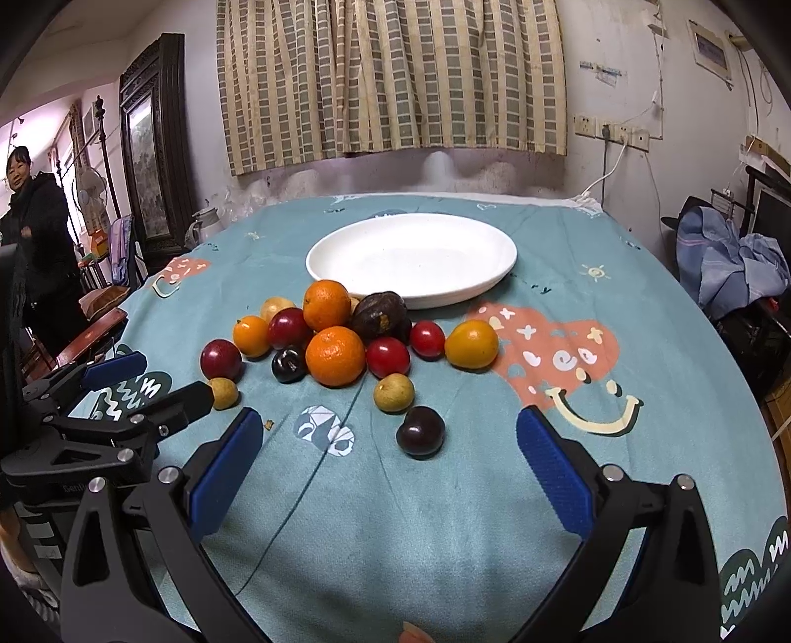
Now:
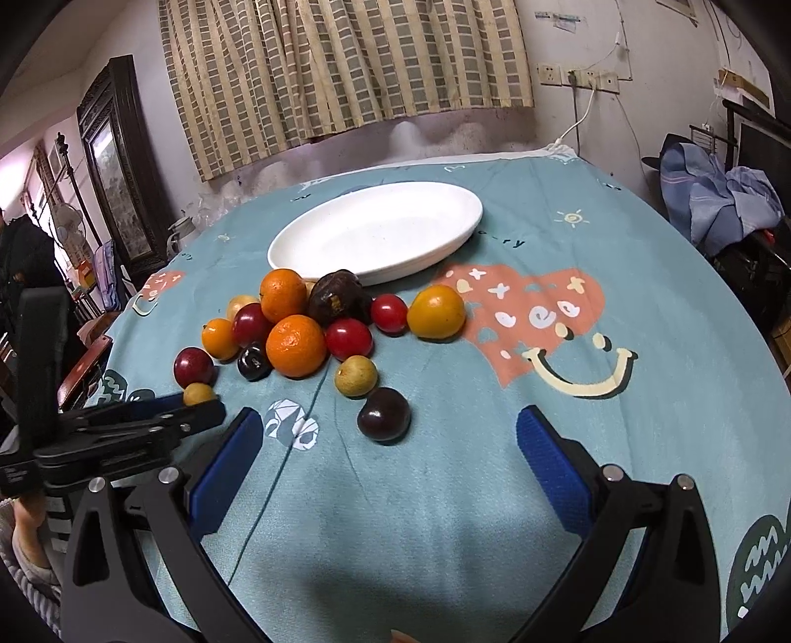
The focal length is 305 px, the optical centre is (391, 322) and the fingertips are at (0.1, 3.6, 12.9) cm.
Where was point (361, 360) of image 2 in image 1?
[402, 378]
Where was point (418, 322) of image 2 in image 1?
[456, 351]
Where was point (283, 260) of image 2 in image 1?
[321, 270]
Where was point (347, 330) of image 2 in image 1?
[389, 348]
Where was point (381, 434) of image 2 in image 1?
[418, 449]
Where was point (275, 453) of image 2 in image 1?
[309, 456]
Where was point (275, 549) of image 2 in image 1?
[304, 549]
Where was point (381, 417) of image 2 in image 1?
[421, 433]
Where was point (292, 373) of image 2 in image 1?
[330, 381]
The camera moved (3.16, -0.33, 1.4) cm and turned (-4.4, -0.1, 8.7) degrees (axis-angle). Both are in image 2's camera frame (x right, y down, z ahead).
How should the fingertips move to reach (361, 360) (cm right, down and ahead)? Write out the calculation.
Same point in image 1: (402, 378)
Lens distortion: small
Without the rotation = (402, 378) rotated by (4.4, 0.1, -8.7) degrees = (409, 352)
Disparity in x = 409 - 361 = 48 px
Pixels from centre = 409 - 391 = 18 px
Depth = (focal length × move right - pixels from centre × move ahead) / disparity = (305 × 3.16 - 18 × 1.4) / 48 = (963.8 - 25.2) / 48 = 938.6 / 48 = 19.6 cm
Right of the camera = (x - centre x) × depth / focal length = (361 - 391) × 19.6 / 305 = -1.9 cm
Down from the camera = (y - centre y) × depth / focal length = (360 - 322) × 19.6 / 305 = 2.4 cm
Offset = (right, down, depth) - fingertips = (-1.9, 2.4, 19.6) - (0.1, 3.6, 12.9) = (-2.0, -1.2, 6.7) cm
Between the fingers? no
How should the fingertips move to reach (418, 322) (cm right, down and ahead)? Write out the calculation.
Same point in image 1: (456, 351)
Lens distortion: small
Without the rotation = (456, 351) rotated by (4.4, 0.1, -8.7) degrees = (458, 317)
Disparity in x = 458 - 418 = 40 px
Pixels from centre = 458 - 391 = 67 px
Depth = (focal length × move right - pixels from centre × move ahead) / disparity = (305 × 3.16 - 67 × 1.4) / 40 = (963.8 - 93.8) / 40 = 870 / 40 = 21.8 cm
Right of the camera = (x - centre x) × depth / focal length = (418 - 391) × 21.8 / 305 = 1.9 cm
Down from the camera = (y - centre y) × depth / focal length = (322 - 322) × 21.8 / 305 = 0.0 cm
Offset = (right, down, depth) - fingertips = (1.9, 0.0, 21.8) - (0.1, 3.6, 12.9) = (1.8, -3.6, 8.9) cm
Between the fingers? no
